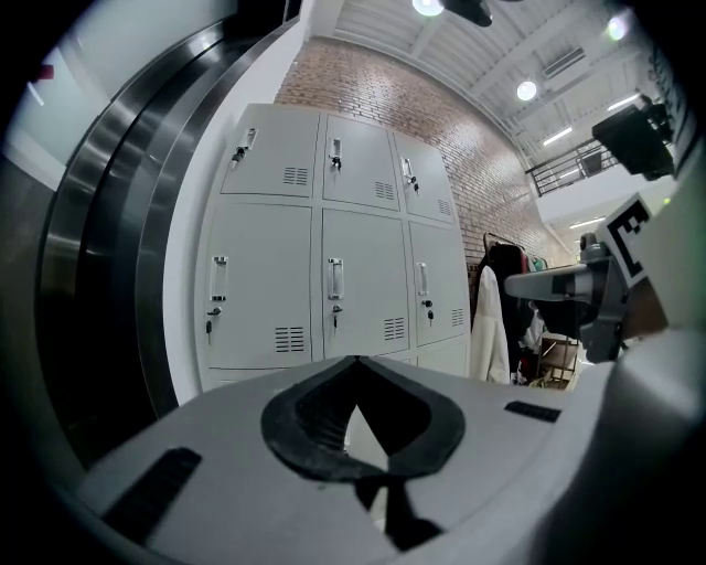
Along the camera's viewing axis, the closed lockers located at (332, 277) is 424 millimetres out.
The closed lockers located at (332, 277) and point (387, 331) sit about 218 millimetres from each other.
The camera is separated from point (444, 176) by 647 millimetres.
Taking depth into account, point (235, 262) and point (327, 348) are 307 millimetres apart.
